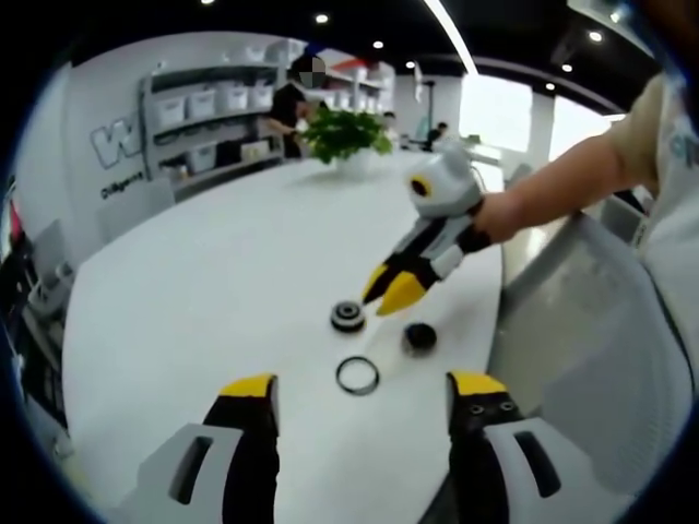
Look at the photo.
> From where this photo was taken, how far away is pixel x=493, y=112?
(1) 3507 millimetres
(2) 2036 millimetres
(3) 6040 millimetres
(1)
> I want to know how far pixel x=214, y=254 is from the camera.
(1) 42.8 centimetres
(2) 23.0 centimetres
(1)
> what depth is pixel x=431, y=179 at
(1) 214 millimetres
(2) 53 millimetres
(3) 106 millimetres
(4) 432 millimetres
(1)
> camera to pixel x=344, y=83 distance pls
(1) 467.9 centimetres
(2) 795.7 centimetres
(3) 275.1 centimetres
(3)
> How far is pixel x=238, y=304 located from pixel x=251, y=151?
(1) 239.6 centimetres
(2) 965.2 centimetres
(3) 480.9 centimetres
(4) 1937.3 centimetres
(1)
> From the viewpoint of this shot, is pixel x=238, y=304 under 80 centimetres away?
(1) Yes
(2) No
(1)
